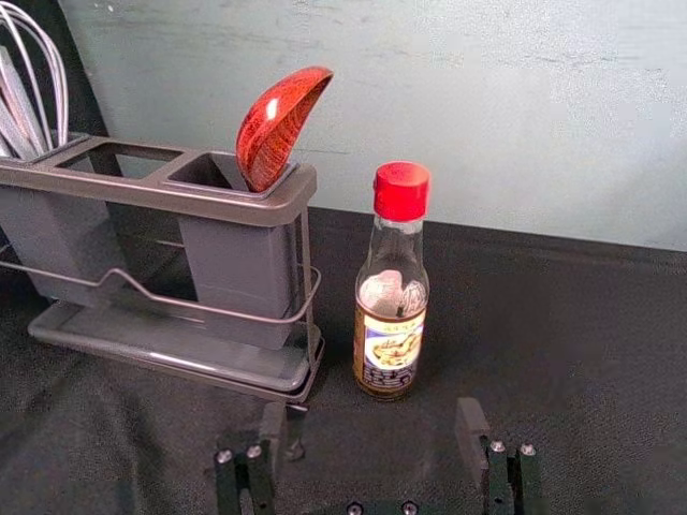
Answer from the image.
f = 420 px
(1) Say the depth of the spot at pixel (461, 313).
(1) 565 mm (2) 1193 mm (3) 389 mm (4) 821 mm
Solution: (3)
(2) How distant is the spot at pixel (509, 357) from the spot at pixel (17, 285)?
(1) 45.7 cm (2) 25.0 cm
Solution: (1)
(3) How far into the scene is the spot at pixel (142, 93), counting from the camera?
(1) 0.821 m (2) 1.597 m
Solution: (1)
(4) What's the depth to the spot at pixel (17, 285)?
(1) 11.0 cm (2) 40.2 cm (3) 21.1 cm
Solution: (2)
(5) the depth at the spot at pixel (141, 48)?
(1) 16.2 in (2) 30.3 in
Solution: (2)
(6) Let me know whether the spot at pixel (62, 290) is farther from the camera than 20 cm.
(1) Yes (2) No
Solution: (1)
